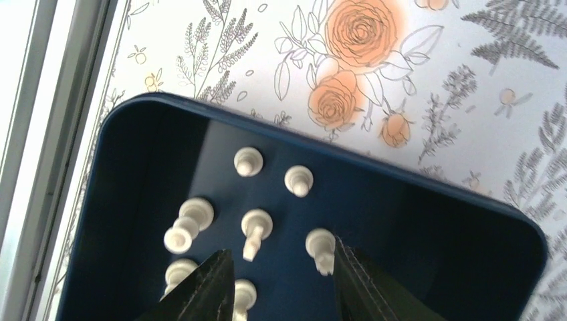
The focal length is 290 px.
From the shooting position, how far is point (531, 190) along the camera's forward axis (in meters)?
0.171

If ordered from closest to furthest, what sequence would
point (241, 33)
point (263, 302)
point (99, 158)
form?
point (99, 158) < point (241, 33) < point (263, 302)

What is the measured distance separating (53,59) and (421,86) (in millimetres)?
202

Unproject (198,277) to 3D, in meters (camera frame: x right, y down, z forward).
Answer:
(-0.022, 0.029, 0.072)

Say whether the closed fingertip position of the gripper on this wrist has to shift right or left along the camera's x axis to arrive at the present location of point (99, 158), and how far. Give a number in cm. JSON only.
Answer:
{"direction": "left", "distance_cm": 7.1}

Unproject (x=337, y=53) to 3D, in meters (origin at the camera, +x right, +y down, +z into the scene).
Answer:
(0.029, -0.060, 0.156)

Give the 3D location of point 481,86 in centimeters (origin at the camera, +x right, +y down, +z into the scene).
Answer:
(11.1, -4.3, 16.0)

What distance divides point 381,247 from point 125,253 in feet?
0.502

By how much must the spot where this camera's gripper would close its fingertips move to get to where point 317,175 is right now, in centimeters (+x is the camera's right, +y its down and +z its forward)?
(1.7, -2.7, 7.0)

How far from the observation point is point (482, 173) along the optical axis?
0.169 metres

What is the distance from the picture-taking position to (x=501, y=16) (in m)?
0.154

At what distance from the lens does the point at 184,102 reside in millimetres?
104

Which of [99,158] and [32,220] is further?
[32,220]

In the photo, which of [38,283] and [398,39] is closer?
[398,39]

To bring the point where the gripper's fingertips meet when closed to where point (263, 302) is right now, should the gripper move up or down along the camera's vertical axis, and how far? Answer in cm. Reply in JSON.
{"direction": "down", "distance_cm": 5.3}

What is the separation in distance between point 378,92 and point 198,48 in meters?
0.102

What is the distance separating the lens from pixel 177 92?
0.519ft

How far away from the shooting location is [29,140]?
0.160 metres

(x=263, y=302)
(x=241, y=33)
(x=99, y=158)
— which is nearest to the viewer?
(x=99, y=158)

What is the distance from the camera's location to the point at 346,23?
0.505 feet

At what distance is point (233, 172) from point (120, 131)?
6.4cm

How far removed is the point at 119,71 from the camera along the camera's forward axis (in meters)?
0.156

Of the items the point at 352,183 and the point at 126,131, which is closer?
the point at 126,131

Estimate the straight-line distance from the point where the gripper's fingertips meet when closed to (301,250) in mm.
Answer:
80

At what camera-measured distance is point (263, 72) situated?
6.20 inches

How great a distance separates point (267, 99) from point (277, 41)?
3.1cm

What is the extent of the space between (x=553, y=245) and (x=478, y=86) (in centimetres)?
11.2
